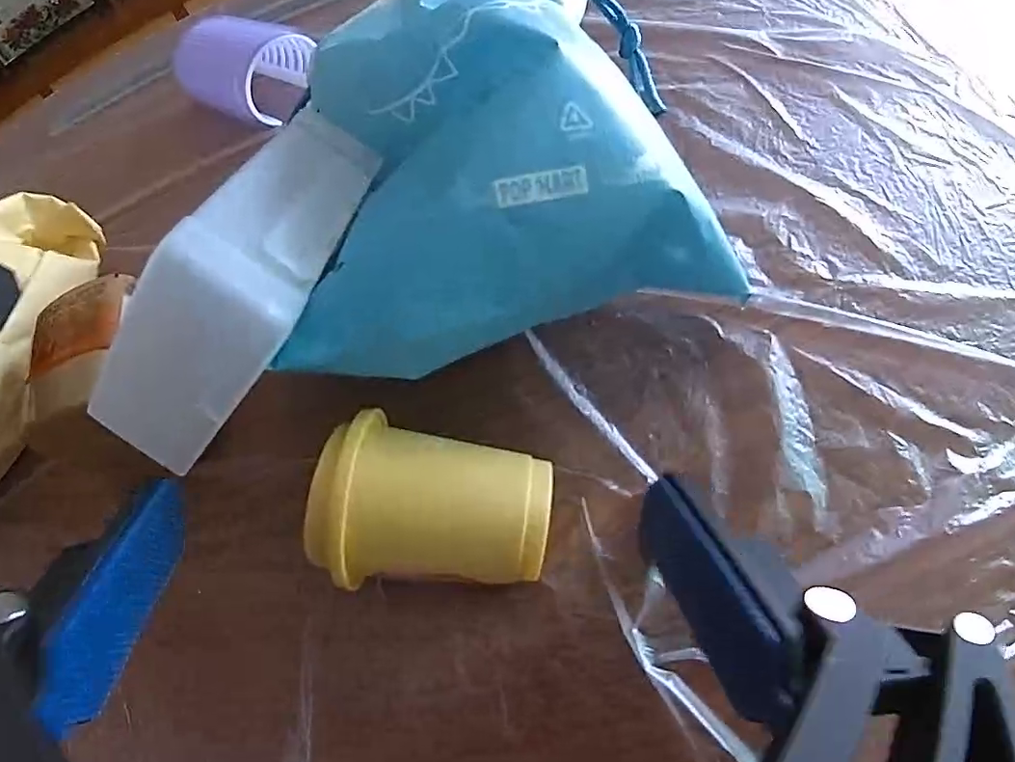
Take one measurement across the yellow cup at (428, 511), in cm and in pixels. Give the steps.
Physical size ≈ 4.4 cm
Edge pixels: (310, 489), (546, 534)
Apparent size = √((546 - 310)² + (534 - 489)²) = 240 px
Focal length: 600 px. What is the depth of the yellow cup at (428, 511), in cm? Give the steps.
Depth = focal length · physical size / apparent size = 600 · 4.4 / 240 = 11.0 cm
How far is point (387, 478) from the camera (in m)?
0.104
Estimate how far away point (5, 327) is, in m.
0.147
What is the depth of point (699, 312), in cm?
13.7
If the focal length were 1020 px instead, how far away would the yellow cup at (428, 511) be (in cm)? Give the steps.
Depth = focal length · physical size / apparent size = 1020 · 4.4 / 240 = 18.7 cm
